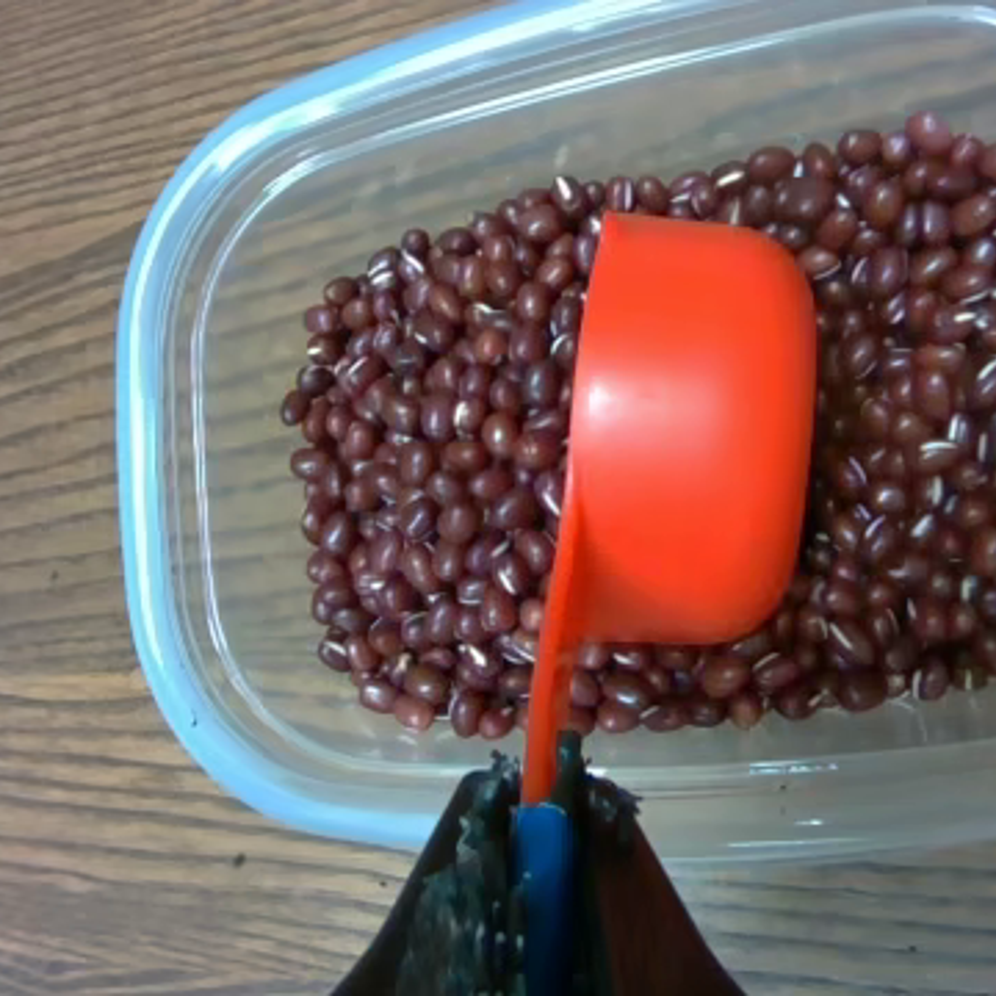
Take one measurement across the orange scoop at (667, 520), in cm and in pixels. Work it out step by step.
Actual span ~ 3.0 cm
Endpoints: (562, 505), (798, 539)
Apparent span = sqrt((798 - 562)**2 + (539 - 505)**2) = 238 px
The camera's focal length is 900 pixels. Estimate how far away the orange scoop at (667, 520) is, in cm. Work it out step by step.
Depth = focal length * actual span / apparent span = 900 * 3.0 / 238 = 11.3 cm
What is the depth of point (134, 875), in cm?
22.2
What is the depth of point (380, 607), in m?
0.16
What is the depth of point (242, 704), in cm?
13.8
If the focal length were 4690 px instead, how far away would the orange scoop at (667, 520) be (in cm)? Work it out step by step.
Depth = focal length * actual span / apparent span = 4690 * 3.0 / 238 = 59.1 cm
